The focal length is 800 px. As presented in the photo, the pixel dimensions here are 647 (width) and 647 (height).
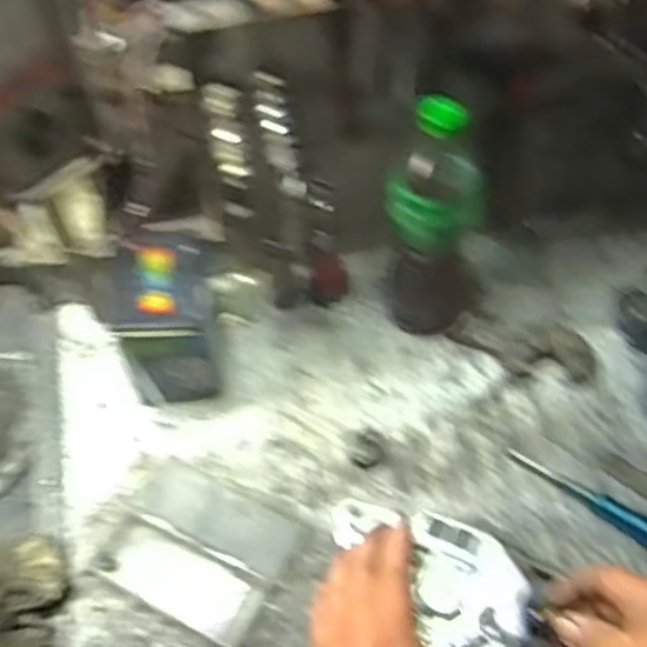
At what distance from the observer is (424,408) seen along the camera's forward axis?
82.5 centimetres

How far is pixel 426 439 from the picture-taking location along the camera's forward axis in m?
0.801

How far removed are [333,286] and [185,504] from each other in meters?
0.296

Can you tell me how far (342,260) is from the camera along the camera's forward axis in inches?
35.53

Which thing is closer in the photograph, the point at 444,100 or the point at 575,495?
the point at 444,100

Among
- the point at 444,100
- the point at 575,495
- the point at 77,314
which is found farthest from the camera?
the point at 77,314

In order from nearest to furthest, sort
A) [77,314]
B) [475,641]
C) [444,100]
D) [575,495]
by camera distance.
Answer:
1. [475,641]
2. [444,100]
3. [575,495]
4. [77,314]

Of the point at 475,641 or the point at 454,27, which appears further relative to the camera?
the point at 454,27

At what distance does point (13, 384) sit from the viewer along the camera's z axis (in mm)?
885

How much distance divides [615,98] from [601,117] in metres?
0.039

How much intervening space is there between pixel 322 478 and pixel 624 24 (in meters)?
0.552

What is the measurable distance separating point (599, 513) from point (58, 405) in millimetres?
565

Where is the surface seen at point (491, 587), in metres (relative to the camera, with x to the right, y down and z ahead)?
(0.117, 0.184, 0.543)

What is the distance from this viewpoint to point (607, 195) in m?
0.924

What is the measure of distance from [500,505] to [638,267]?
319 mm

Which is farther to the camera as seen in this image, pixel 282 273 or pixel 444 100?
pixel 282 273

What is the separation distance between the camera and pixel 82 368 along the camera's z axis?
2.871ft

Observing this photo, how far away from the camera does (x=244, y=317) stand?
0.906 m

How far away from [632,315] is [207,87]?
483 mm

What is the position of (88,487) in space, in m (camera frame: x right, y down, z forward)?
(-0.235, 0.165, 0.786)

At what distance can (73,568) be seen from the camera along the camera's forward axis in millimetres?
729

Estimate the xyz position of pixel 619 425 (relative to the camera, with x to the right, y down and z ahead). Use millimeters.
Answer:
(298, 103, 799)

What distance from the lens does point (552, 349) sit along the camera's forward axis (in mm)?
837
